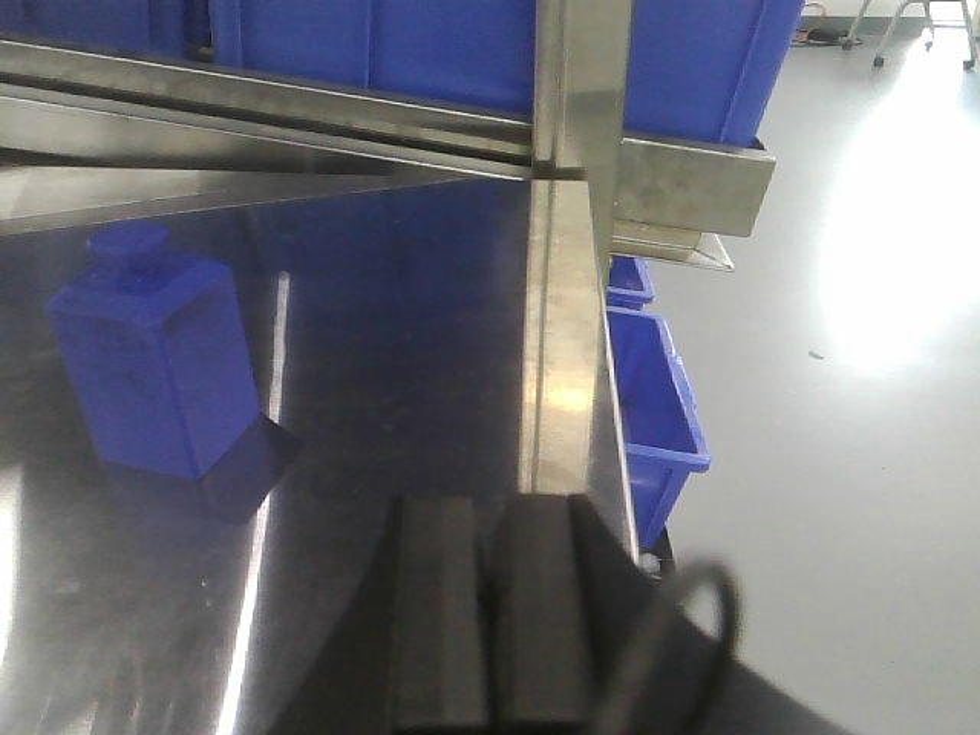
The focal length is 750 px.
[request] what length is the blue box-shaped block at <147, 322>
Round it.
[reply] Roughly 9 centimeters
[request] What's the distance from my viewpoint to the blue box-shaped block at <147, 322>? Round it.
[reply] Roughly 25 centimeters
